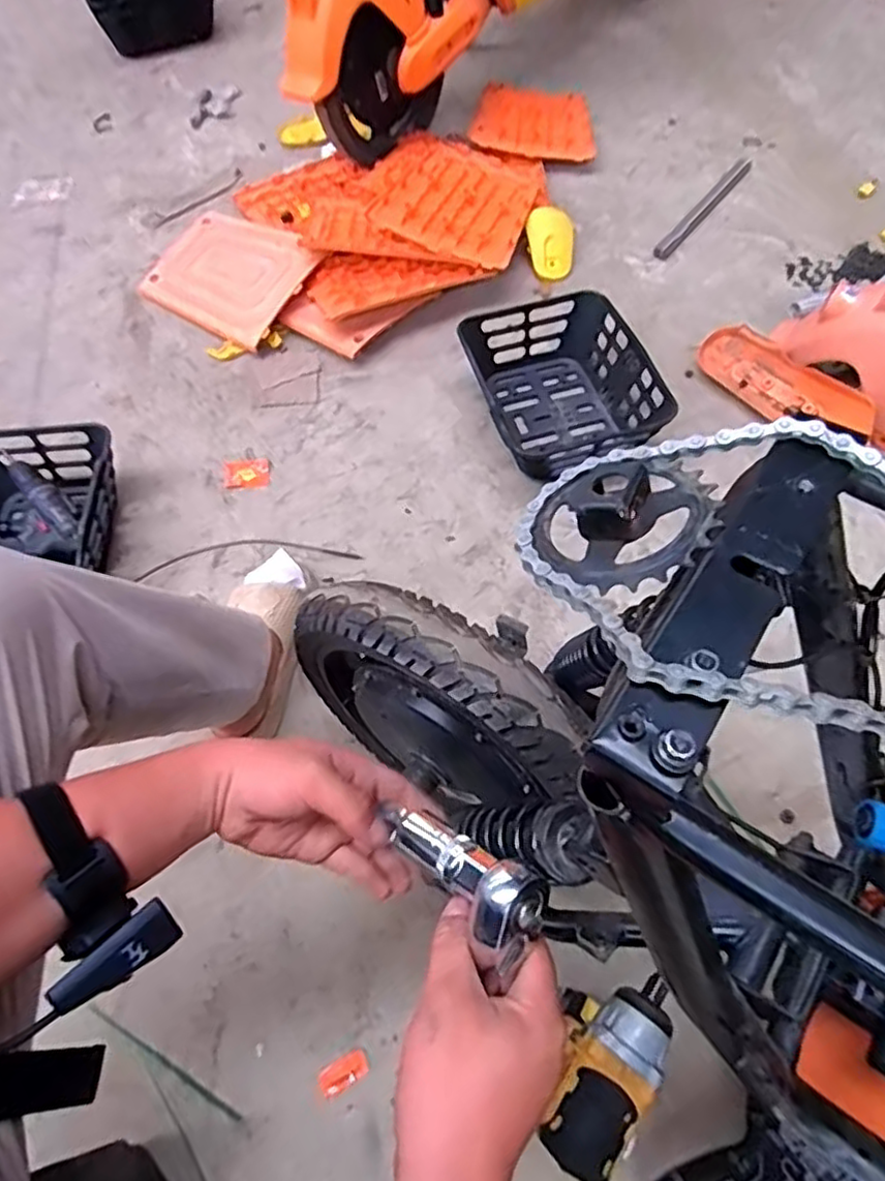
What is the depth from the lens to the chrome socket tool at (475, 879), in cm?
36.7
